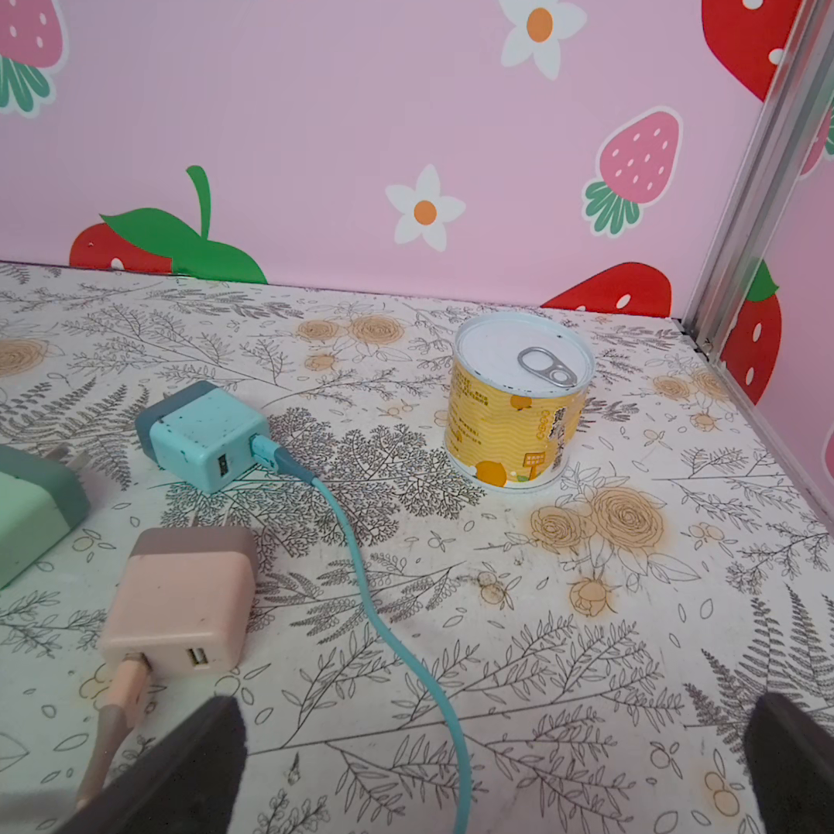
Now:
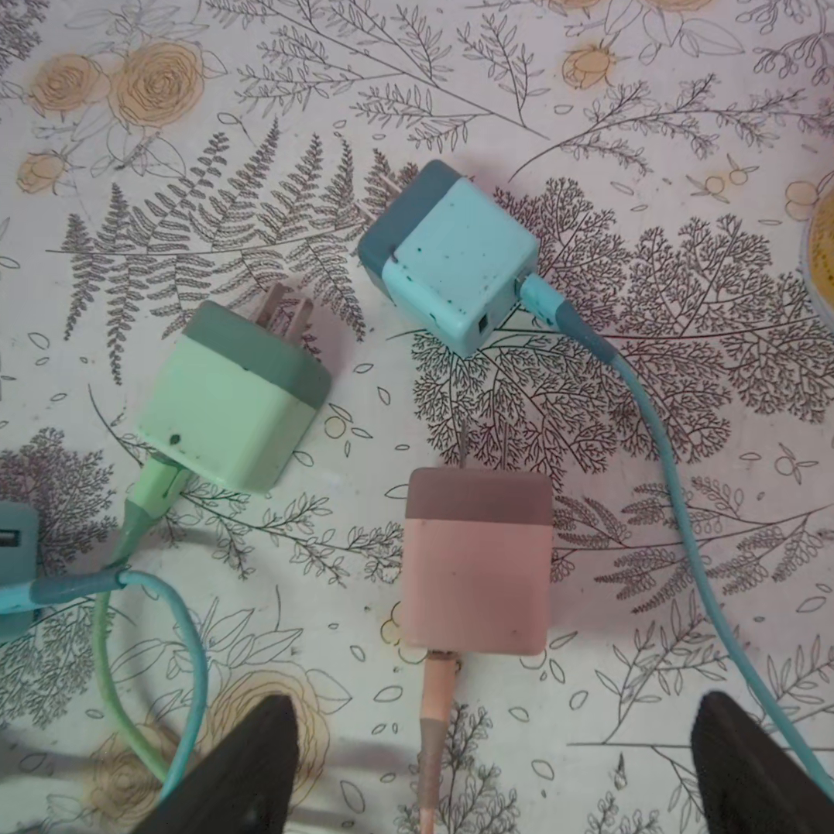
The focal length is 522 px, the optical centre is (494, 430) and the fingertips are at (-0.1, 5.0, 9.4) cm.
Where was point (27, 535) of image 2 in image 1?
out of view
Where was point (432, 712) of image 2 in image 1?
[113, 699]
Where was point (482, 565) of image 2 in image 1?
[185, 579]
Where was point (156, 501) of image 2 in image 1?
out of view
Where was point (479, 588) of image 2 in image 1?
[179, 595]
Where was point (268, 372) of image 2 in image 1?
[36, 479]
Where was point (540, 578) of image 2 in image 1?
[234, 588]
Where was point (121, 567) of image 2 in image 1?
out of view
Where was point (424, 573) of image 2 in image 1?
[134, 589]
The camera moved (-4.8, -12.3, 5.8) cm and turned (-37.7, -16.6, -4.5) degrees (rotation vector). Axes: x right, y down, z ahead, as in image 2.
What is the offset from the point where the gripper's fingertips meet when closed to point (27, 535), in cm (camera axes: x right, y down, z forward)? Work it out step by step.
In image 1: out of view, so can't triangulate
Depth by eye ≈ 17.0 cm
Right of the camera ≈ -15.3 cm
Down from the camera ≈ 3.2 cm
From the fingertips = (right, down, depth) - fingertips = (-15.3, 3.2, 17.0) - (-0.1, 5.0, 9.4) = (-15.2, -1.8, 7.6) cm
Would the fingertips close on that exact spot? no
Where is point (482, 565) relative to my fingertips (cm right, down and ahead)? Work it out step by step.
In image 1: (185, 579)
Lens distortion: small
Without the rotation = (185, 579) rotated by (37.7, 16.6, 4.5) degrees = (362, 204)
Parallax in y = 204 - 565 = -361 px
Pixels from centre = 204 - 430 = -226 px
Depth = (focal length × move down - pixels from centre × move ahead) / parallax = (522 × (-12.3) - (-226) × 5.8) / (-361) = (-6420.6 - (-1310.8)) / (-361) = -5109.8 / (-361) = 14.2 cm
Right of the camera ≈ -0.3 cm
Down from the camera ≈ 3.5 cm
From the fingertips = (right, down, depth) - fingertips = (-0.3, 3.5, 14.2) - (-0.1, 5.0, 9.4) = (-0.2, -1.5, 4.8) cm
Would the fingertips close on that exact spot? no
